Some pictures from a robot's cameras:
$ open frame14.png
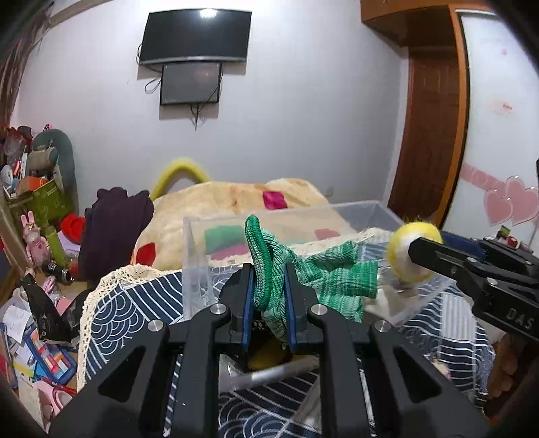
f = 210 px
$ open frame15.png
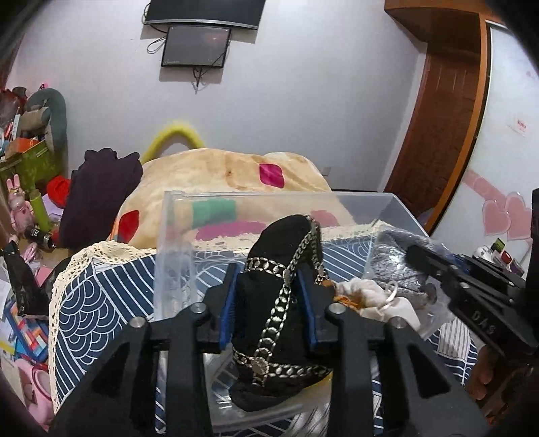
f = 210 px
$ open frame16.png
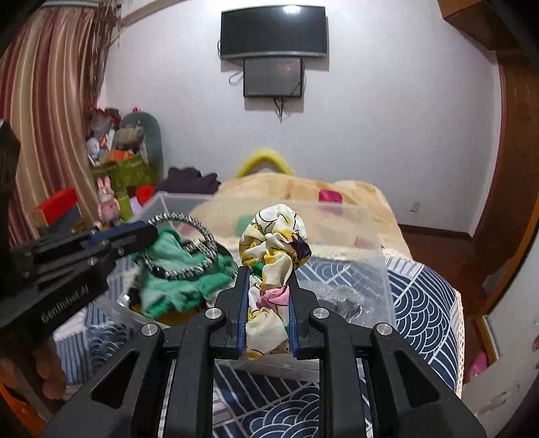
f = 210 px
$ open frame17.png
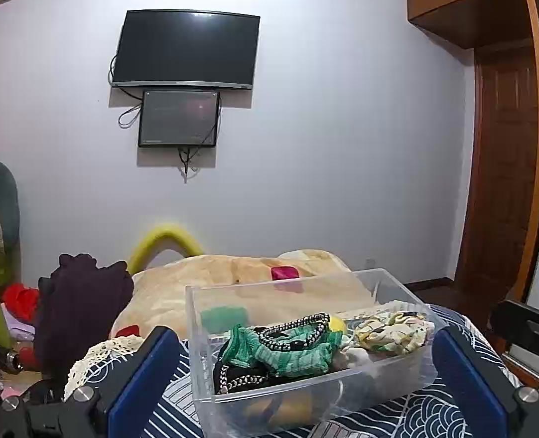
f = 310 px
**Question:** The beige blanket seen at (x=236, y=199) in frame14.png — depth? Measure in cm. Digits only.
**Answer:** 70.4

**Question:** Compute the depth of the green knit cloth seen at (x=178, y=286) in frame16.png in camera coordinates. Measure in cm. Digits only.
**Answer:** 12.6

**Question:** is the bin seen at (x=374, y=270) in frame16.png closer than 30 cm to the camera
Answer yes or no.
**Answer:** Yes.

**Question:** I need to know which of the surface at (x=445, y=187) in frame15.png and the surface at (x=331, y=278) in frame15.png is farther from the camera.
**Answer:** surface at (x=445, y=187) in frame15.png

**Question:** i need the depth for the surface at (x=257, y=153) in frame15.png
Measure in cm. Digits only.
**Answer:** 152.5

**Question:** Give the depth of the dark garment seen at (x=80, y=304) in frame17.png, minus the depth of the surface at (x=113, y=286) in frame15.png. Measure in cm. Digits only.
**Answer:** 49.2

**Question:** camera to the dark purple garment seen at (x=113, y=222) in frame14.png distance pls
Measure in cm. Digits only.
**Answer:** 52.4

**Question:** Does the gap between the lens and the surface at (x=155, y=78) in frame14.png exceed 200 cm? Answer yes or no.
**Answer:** No.

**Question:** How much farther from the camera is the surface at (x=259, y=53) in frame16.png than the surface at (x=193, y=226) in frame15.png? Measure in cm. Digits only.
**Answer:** 86.0

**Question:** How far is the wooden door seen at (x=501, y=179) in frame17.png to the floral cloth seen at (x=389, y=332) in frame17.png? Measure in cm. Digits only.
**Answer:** 213.0

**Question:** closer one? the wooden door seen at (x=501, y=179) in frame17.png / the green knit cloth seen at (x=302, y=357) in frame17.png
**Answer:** green knit cloth

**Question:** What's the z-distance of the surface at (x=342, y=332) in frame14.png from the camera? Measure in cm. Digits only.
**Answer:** 6.2

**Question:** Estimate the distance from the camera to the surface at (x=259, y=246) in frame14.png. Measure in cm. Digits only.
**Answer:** 11.4

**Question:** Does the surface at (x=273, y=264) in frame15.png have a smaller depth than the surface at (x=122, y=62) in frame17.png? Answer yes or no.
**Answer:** Yes.

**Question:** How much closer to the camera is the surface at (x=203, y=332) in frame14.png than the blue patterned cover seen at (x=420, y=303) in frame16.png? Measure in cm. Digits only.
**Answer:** 9.4

